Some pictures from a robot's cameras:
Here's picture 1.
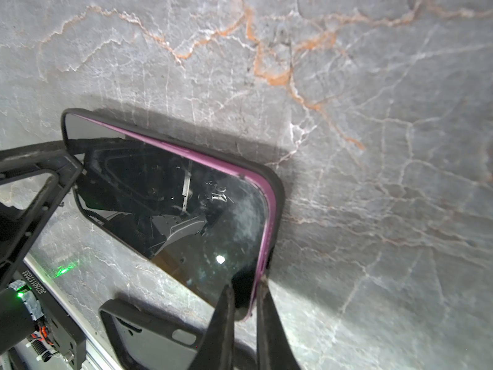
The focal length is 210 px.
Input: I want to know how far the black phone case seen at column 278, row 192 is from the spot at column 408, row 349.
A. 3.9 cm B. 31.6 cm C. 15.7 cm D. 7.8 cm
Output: D
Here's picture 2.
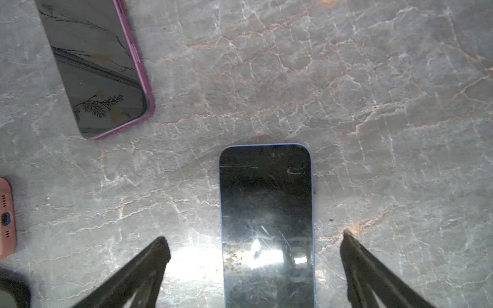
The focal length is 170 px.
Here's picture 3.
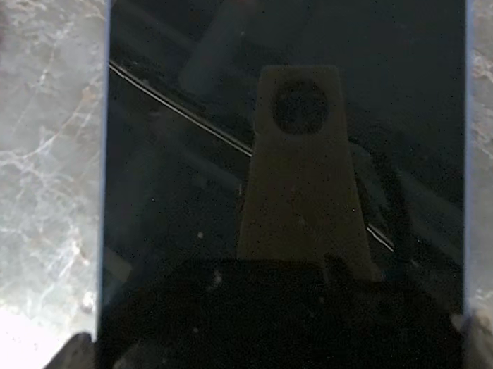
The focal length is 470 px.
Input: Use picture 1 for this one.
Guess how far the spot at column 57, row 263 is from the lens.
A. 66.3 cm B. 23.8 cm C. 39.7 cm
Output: B
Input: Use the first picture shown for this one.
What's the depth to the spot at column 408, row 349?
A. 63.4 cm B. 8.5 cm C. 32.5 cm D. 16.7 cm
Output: B
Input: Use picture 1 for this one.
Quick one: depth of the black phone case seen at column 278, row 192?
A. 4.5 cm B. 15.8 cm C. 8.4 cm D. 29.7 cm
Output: C
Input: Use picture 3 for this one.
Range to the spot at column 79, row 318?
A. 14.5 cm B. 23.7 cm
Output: A
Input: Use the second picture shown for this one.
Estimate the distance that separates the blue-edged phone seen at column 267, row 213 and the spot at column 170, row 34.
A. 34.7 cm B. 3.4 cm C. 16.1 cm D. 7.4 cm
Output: C
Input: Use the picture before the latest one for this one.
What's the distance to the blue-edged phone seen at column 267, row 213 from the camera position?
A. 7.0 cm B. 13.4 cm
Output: B
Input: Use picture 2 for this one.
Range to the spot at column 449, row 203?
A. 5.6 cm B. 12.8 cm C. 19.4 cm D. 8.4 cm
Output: B
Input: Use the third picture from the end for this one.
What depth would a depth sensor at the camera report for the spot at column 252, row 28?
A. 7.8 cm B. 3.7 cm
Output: A
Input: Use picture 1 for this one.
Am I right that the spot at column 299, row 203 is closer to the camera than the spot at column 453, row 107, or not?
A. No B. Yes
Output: A
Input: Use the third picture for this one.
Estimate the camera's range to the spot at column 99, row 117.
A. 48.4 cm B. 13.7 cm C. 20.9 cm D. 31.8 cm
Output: B
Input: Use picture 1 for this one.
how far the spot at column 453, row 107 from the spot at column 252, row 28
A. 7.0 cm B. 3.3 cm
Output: A
